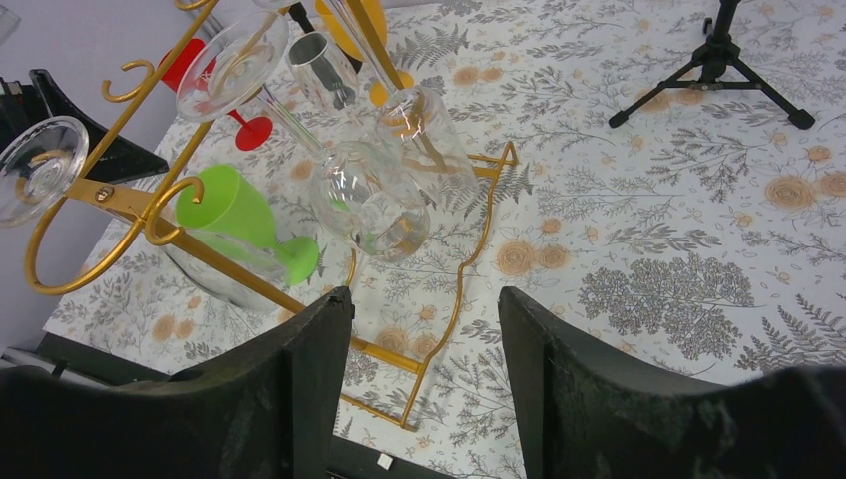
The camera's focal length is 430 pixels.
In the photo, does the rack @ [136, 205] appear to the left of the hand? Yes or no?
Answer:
Yes
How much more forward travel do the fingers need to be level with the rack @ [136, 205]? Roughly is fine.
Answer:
That'd be 0.06 m.
